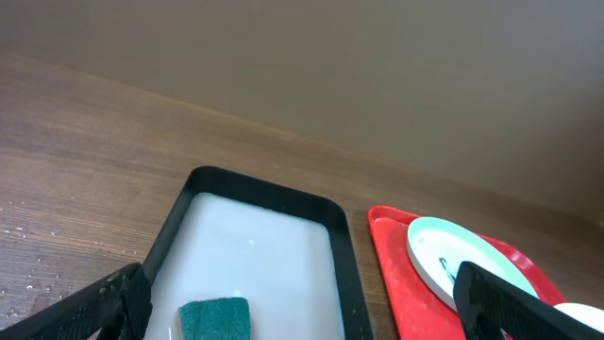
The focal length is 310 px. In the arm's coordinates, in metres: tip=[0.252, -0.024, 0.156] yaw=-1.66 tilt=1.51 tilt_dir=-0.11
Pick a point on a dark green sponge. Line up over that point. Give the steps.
Dark green sponge: at (214, 319)
Where the gripper would land: below the image
Error right in the image ≈ -0.016 m
Error up in the image ≈ 0.067 m
Image right, in the arm's axes = (cos(yaw), sin(yaw)) = (cos(-1.66), sin(-1.66)) = (-0.089, -0.996)
Image up, in the arm's axes = (-sin(yaw), cos(yaw)) = (0.996, -0.089)
Move = error right * image right + error up * image up = -0.016 * (-0.089, -0.996) + 0.067 * (0.996, -0.089) = (0.068, 0.010) m
New position = tip + move = (0.252, -0.024) + (0.068, 0.010) = (0.320, -0.014) m
Distance to move = sqrt(0.068^2 + 0.010^2) = 0.069 m
Lined up before moving (within 0.02 m)? 0.069 >= 0.02, so no
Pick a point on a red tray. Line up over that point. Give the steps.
Red tray: at (427, 319)
Where the gripper would land: below the image
Error right in the image ≈ 0.202 m
Error up in the image ≈ 0.138 m
Image right, in the arm's axes = (cos(yaw), sin(yaw)) = (cos(-1.66), sin(-1.66)) = (-0.089, -0.996)
Image up, in the arm's axes = (-sin(yaw), cos(yaw)) = (0.996, -0.089)
Move = error right * image right + error up * image up = 0.202 * (-0.089, -0.996) + 0.138 * (0.996, -0.089) = (0.119, -0.213) m
New position = tip + move = (0.252, -0.024) + (0.119, -0.213) = (0.371, -0.237) m
Distance to move = sqrt(0.119^2 + (-0.213)^2) = 0.244 m
Lined up before moving (within 0.02 m)? 0.244 >= 0.02, so no
